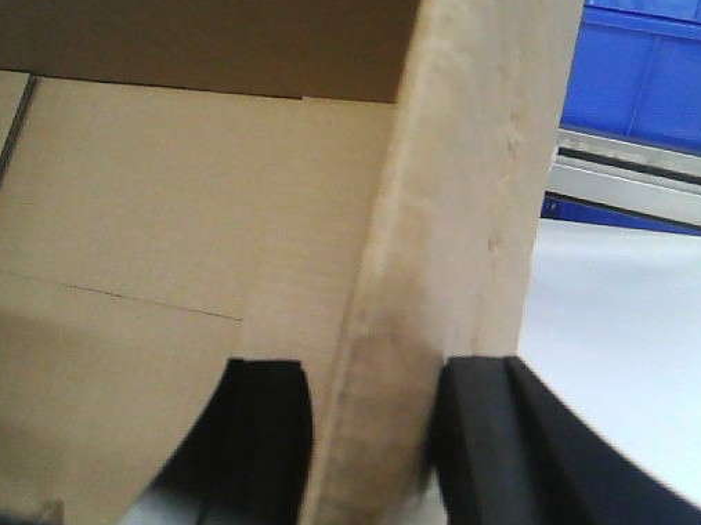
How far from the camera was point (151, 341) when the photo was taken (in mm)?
373

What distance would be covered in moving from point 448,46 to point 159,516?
0.074 m

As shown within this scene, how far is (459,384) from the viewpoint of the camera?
9.9 centimetres

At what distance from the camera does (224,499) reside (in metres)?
0.080

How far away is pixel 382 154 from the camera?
0.353 m

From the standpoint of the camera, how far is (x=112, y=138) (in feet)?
1.343

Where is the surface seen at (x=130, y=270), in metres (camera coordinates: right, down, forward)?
(-0.123, 0.004, 0.385)

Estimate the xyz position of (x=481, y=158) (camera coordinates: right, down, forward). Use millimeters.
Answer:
(25, -20, 127)

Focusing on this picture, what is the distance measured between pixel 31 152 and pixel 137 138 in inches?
2.92

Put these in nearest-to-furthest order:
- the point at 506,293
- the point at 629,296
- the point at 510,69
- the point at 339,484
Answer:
the point at 339,484 < the point at 510,69 < the point at 506,293 < the point at 629,296

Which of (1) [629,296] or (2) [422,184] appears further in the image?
(1) [629,296]

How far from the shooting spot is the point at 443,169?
100 mm

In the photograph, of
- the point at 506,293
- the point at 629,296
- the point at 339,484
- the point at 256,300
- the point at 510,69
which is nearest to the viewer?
the point at 339,484

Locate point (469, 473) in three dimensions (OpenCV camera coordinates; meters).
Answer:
(0.015, 0.026, 0.085)

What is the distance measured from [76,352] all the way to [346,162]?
0.184 m

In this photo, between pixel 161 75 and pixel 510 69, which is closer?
pixel 510 69

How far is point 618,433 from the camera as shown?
0.564 meters

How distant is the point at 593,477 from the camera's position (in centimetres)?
7.6

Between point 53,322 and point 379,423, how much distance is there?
1.149 feet

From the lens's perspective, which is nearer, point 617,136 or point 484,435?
point 484,435

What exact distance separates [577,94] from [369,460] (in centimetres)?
81.3

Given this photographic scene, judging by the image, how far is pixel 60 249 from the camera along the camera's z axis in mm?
404

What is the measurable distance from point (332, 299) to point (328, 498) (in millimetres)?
257
